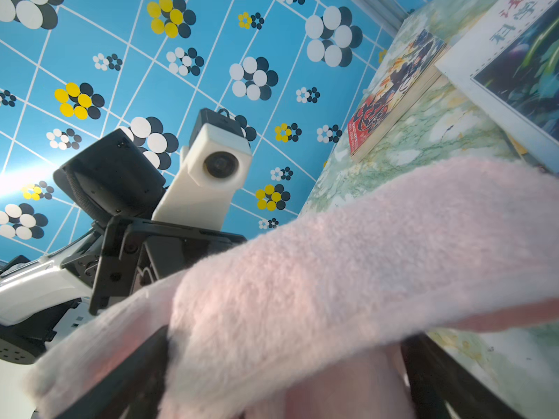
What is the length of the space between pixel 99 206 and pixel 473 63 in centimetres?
41.8

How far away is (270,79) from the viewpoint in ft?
1.96

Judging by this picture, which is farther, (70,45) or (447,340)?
(70,45)

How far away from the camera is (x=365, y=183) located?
385 mm

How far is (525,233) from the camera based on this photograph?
6.4 cm

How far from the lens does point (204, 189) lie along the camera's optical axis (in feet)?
0.52

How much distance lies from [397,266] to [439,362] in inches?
1.11

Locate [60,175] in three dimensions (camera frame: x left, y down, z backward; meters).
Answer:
(0.181, -0.026, -0.192)

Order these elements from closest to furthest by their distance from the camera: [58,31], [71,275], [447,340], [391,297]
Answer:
[391,297], [447,340], [71,275], [58,31]

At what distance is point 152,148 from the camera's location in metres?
0.60

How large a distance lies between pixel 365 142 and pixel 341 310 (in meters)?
0.41

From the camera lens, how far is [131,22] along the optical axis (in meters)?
0.53

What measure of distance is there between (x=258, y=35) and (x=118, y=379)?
66.7cm

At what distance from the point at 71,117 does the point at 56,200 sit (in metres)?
0.21

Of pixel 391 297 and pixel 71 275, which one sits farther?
pixel 71 275

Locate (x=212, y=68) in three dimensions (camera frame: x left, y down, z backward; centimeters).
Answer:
(16.4, -32.5, -57.4)

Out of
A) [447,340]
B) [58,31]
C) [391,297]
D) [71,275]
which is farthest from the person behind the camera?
[58,31]

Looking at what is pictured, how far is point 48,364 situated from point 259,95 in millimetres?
620

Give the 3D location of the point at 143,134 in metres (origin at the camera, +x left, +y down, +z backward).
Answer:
(0.348, -0.179, -0.593)

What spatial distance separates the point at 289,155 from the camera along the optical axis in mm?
663

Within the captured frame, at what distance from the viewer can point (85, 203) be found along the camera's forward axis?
0.664ft

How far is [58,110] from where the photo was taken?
21.77 inches

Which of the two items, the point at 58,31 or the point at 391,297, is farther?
the point at 58,31
